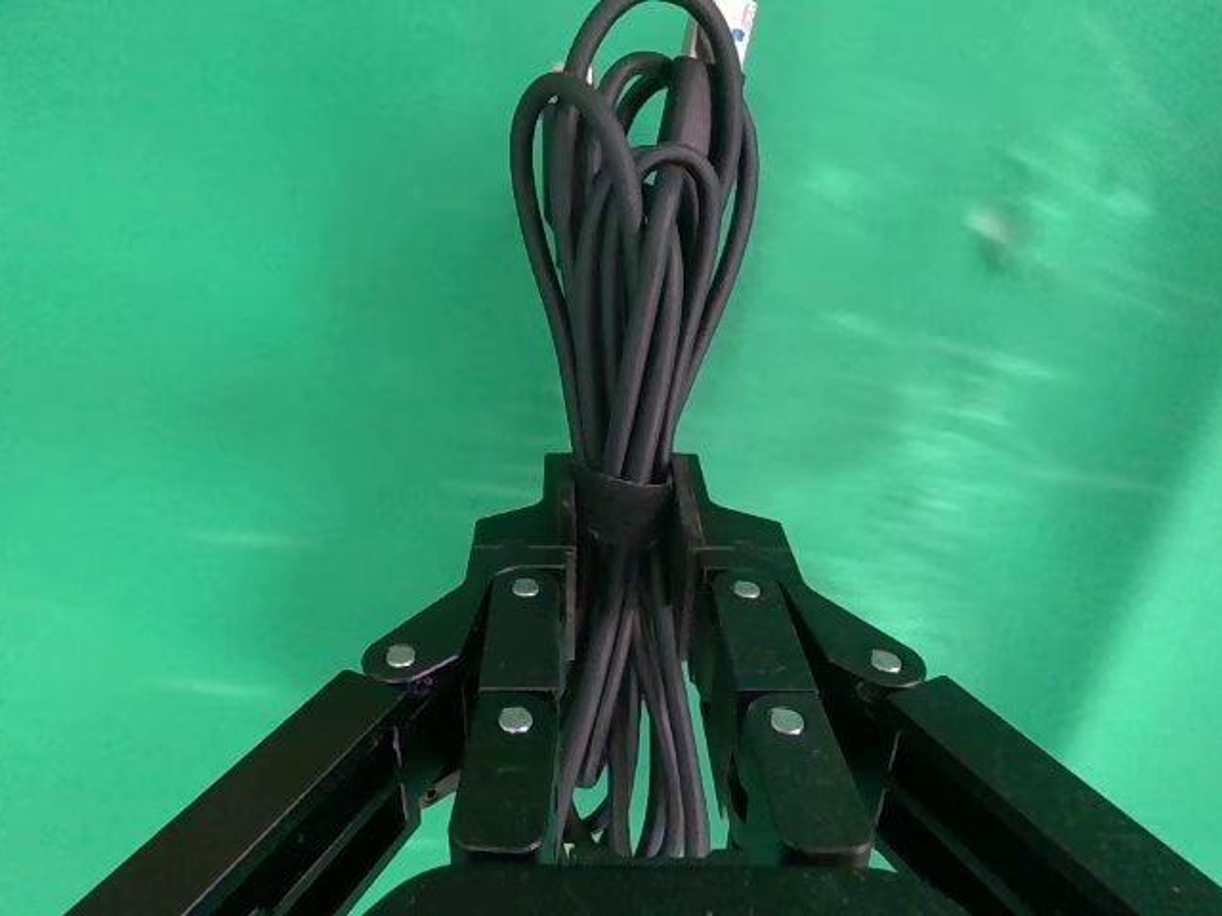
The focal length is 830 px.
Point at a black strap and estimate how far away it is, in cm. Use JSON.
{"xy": [617, 504], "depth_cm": 14.8}
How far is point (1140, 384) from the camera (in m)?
0.185
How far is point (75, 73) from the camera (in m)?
0.196
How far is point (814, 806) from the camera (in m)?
0.082
